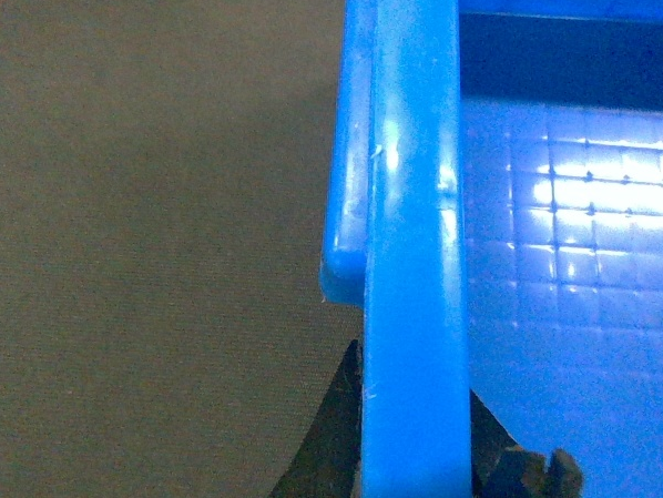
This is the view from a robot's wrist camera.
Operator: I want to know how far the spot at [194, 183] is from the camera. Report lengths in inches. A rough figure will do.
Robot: 12 inches
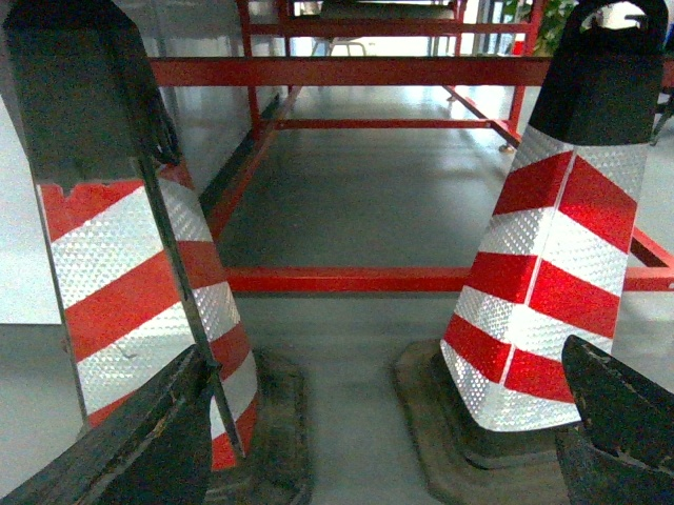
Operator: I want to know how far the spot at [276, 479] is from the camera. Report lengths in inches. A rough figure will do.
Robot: 23 inches
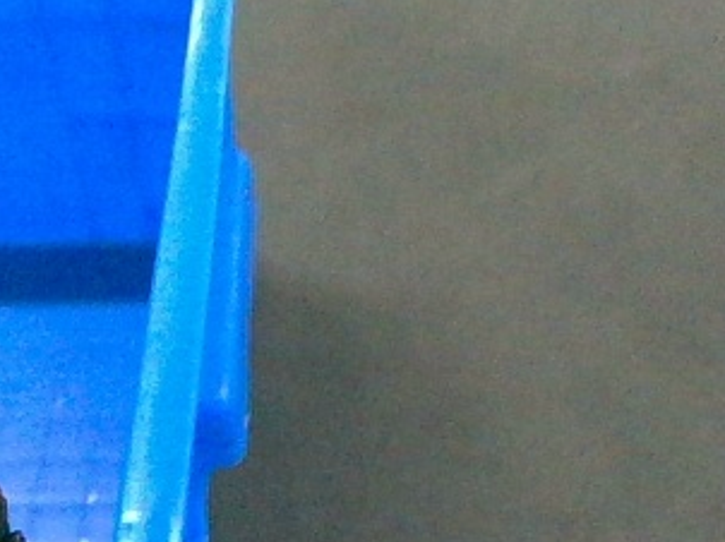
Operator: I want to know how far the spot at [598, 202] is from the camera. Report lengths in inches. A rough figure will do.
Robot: 21 inches
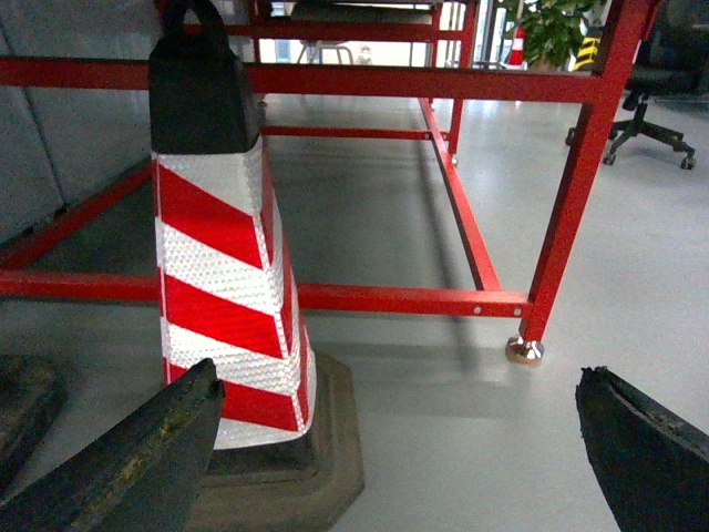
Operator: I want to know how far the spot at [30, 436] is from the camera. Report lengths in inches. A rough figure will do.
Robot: 28 inches
